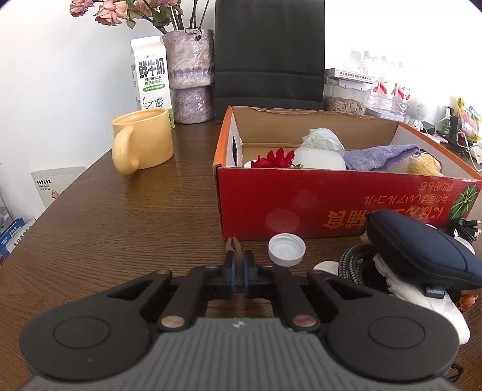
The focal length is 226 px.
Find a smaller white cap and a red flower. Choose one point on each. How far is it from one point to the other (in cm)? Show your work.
Smaller white cap: at (287, 250), depth ~ 17.2 cm
Red flower: at (276, 158), depth ~ 20.7 cm
Offset in the image plane ~ 7.8 cm
Depth offset = 20.7 - 17.2 = 3.5 cm
Straight-line distance = sqrt(offset in the image plane**2 + depth offset**2) = sqrt(7.8**2 + 3.5**2) = 8.5 cm
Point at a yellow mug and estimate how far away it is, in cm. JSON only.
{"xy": [141, 142], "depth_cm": 29.0}
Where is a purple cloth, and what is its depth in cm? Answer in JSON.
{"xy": [382, 156], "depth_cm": 21.9}
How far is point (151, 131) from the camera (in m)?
0.291
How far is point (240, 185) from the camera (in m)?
0.156
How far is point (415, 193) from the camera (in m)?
0.157
